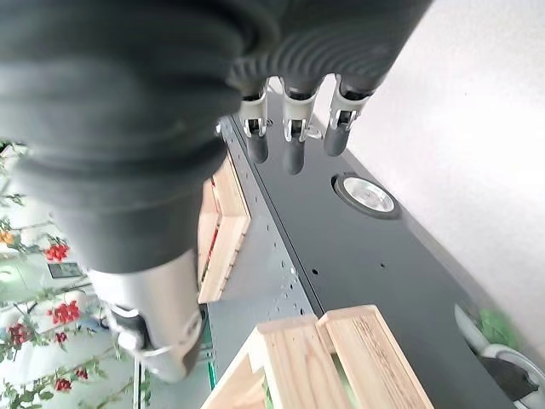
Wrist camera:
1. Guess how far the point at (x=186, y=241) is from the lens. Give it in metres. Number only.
0.065
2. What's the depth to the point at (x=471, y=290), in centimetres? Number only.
57.4
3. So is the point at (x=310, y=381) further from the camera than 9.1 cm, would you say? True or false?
true
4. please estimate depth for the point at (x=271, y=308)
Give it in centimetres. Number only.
49.3
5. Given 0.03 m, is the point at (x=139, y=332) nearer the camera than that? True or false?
false
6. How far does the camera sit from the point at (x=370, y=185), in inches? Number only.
31.6
